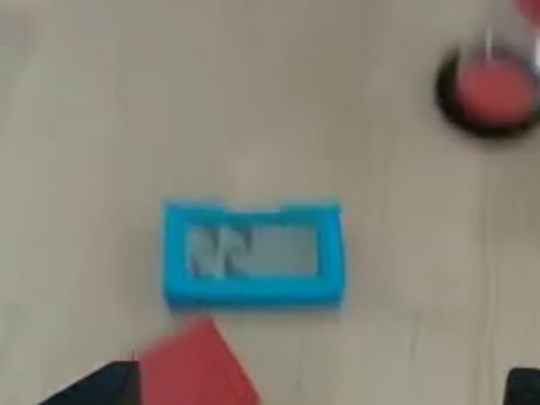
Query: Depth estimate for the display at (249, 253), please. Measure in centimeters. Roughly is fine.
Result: 26 centimeters.
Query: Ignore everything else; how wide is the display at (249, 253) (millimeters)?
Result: 35 millimeters.
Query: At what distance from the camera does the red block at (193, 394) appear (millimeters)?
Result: 238 millimeters.
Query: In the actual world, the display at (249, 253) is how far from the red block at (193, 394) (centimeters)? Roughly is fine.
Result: 5 centimeters.
